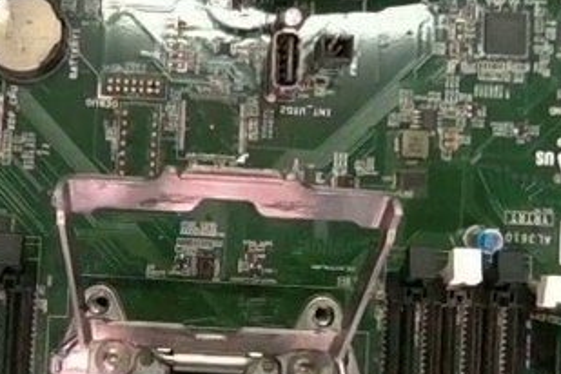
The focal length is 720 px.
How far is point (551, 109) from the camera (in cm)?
18.3
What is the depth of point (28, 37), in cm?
17.6
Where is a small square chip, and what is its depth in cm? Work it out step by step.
Pixel: (505, 28)
Edge pixels: (483, 34), (529, 34)
Span in pixels = 529 - 483 = 46 px
True span ~ 1.2 cm
Distance from the camera = focal length * true span / span in pixels = 720 * 1.2 / 46 = 18.8 cm
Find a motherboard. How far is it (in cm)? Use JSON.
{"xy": [449, 222], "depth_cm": 18.2}
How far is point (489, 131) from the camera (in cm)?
18.3
